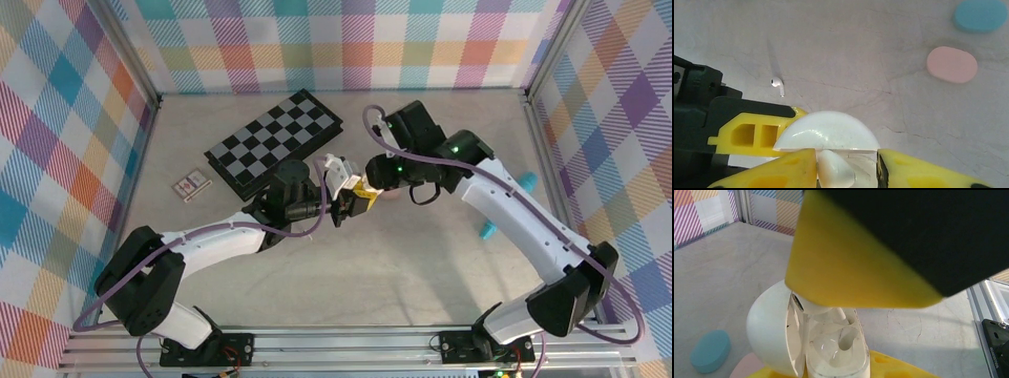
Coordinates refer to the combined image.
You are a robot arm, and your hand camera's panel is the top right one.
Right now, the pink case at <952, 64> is 245 mm from the gripper tips.
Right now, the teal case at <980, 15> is 281 mm from the gripper tips.
